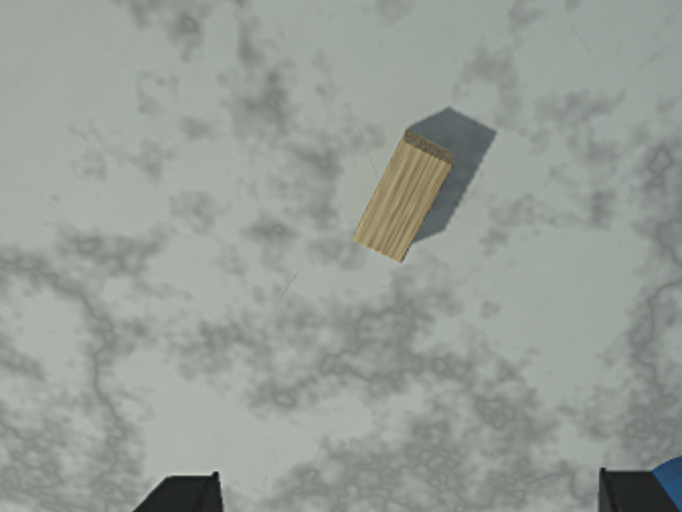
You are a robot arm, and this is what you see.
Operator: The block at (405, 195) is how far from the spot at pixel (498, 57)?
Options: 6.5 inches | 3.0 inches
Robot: 3.0 inches
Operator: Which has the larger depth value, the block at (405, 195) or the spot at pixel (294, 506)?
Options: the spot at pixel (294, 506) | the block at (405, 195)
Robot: the spot at pixel (294, 506)
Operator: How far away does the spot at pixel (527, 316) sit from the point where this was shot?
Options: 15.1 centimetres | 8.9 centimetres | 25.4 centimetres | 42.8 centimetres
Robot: 42.8 centimetres
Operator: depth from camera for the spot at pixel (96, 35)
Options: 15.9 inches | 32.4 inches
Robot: 15.9 inches
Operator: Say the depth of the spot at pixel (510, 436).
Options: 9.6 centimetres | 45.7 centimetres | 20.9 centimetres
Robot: 45.7 centimetres
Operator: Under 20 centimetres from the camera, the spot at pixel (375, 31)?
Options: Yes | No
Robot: No
